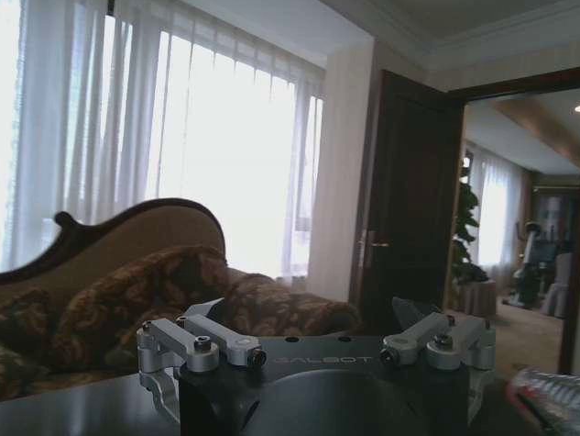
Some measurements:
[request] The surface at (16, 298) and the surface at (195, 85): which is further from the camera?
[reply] the surface at (195, 85)
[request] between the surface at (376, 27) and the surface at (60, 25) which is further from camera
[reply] the surface at (376, 27)
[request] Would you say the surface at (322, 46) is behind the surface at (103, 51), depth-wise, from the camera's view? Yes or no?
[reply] yes
